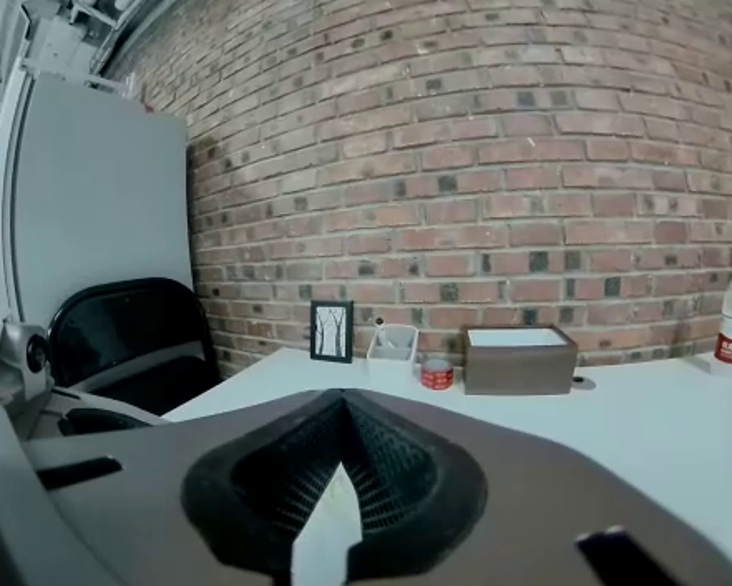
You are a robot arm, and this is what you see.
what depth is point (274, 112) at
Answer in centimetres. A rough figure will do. It's 57 centimetres away.
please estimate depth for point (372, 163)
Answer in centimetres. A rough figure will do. Its depth is about 53 centimetres.
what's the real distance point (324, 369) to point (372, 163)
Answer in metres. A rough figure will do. Just about 0.49 metres.
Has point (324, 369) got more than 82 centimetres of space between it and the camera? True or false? false
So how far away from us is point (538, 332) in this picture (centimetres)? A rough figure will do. It's 48 centimetres away.
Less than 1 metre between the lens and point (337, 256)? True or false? true
